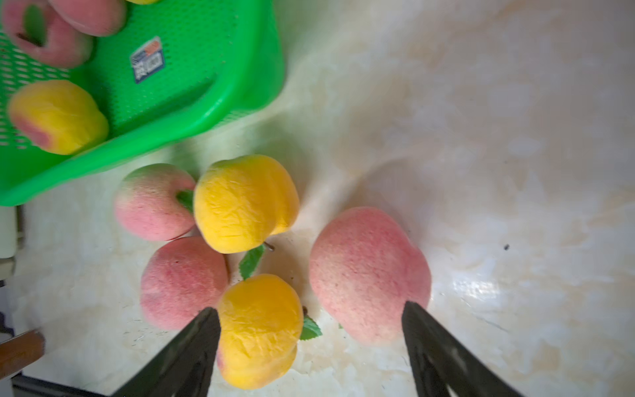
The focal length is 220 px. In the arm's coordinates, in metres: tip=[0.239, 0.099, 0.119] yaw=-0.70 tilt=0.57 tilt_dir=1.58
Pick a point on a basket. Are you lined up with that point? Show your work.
Basket: pixel (219, 79)
Spot straight below the gripper: (336, 281)
Error right in the image ≈ -0.059 m
Error up in the image ≈ 0.106 m
Image right, in the arm's axes = (cos(yaw), sin(yaw)) = (cos(-0.70), sin(-0.70)) = (0.765, -0.644)
Image up, in the arm's axes = (-sin(yaw), cos(yaw)) = (0.644, 0.765)
Move = error right * image right + error up * image up = -0.059 * (0.765, -0.644) + 0.106 * (0.644, 0.765) = (0.023, 0.119) m
Target = tip + move = (0.239, 0.099) + (0.023, 0.119) = (0.262, 0.218) m
Length of the move = sqrt(0.023^2 + 0.119^2) = 0.121 m
Lined up (within 0.02 m)? 0.121 >= 0.02, so no
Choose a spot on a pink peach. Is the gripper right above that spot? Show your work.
Pink peach: pixel (150, 212)
Spot straight below the gripper: (336, 281)
Error right in the image ≈ -0.173 m
Error up in the image ≈ 0.027 m
Image right, in the arm's axes = (cos(yaw), sin(yaw)) = (cos(-0.70), sin(-0.70)) = (0.765, -0.644)
Image up, in the arm's axes = (-sin(yaw), cos(yaw)) = (0.644, 0.765)
Move = error right * image right + error up * image up = -0.173 * (0.765, -0.644) + 0.027 * (0.644, 0.765) = (-0.115, 0.132) m
Target = tip + move = (0.239, 0.099) + (-0.115, 0.132) = (0.124, 0.231) m
Length of the move = sqrt((-0.115)^2 + 0.132^2) = 0.175 m
Lined up (within 0.02 m)? 0.175 >= 0.02, so no
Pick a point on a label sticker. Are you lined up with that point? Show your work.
Label sticker: pixel (146, 60)
Spot straight below the gripper: (336, 281)
Error right in the image ≈ -0.254 m
Error up in the image ≈ 0.190 m
Image right, in the arm's axes = (cos(yaw), sin(yaw)) = (cos(-0.70), sin(-0.70)) = (0.765, -0.644)
Image up, in the arm's axes = (-sin(yaw), cos(yaw)) = (0.644, 0.765)
Move = error right * image right + error up * image up = -0.254 * (0.765, -0.644) + 0.190 * (0.644, 0.765) = (-0.072, 0.309) m
Target = tip + move = (0.239, 0.099) + (-0.072, 0.309) = (0.167, 0.408) m
Length of the move = sqrt((-0.072)^2 + 0.309^2) = 0.317 m
Lined up (within 0.02 m)? 0.317 >= 0.02, so no
